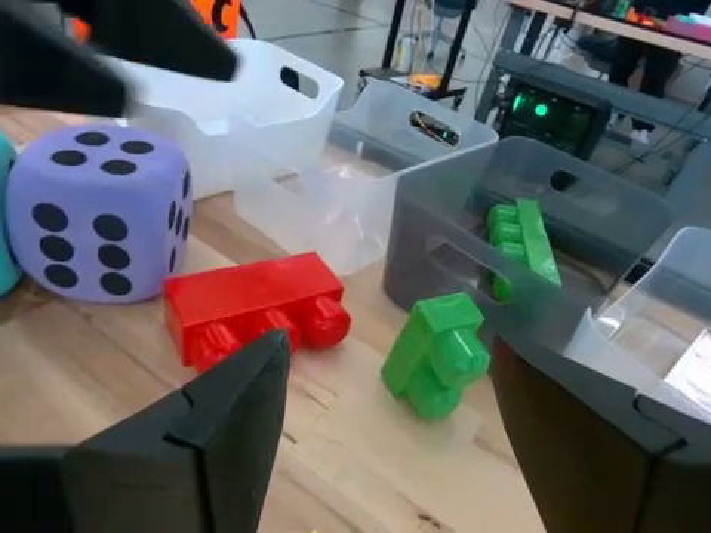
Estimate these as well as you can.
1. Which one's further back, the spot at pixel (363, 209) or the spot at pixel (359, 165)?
The spot at pixel (359, 165)
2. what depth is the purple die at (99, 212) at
24.0 centimetres
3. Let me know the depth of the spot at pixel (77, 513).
3.6 centimetres
